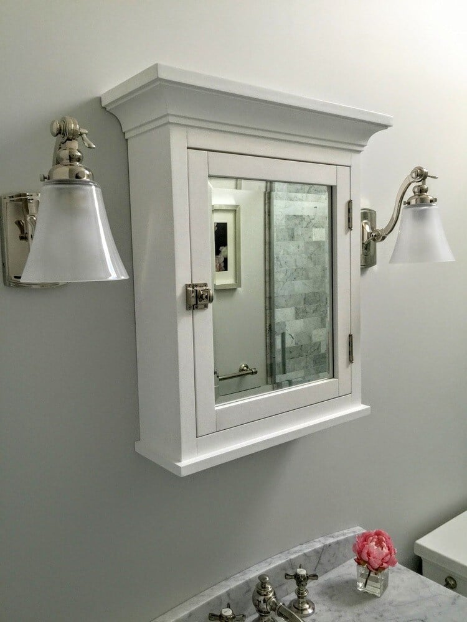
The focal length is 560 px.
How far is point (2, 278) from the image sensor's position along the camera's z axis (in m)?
0.83

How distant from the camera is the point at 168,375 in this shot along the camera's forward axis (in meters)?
0.90

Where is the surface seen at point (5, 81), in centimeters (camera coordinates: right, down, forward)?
(-34, -34, 82)

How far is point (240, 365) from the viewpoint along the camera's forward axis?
97 centimetres

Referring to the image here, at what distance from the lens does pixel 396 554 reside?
4.97ft

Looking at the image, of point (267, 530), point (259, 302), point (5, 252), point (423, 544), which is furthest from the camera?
point (423, 544)

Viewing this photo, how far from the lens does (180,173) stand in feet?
2.78

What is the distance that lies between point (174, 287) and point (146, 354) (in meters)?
0.16

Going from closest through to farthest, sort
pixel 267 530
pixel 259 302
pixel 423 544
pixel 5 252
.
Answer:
pixel 5 252, pixel 259 302, pixel 267 530, pixel 423 544

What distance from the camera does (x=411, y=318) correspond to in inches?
59.2

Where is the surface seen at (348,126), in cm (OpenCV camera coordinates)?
(21, -35, 104)

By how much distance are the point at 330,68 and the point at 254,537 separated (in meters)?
1.05

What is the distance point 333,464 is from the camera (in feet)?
4.45

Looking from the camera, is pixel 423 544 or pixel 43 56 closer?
pixel 43 56

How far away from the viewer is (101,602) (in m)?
0.98

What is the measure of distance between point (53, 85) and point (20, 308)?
1.14 ft

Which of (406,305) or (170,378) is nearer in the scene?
(170,378)

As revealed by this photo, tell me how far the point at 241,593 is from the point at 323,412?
0.42 meters

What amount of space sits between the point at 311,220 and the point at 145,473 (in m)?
0.56

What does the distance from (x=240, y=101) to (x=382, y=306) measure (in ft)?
2.43

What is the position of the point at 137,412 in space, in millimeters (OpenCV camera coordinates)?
(-171, 181, 996)

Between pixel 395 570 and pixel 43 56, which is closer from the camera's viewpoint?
pixel 43 56

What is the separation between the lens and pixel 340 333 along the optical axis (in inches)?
43.7
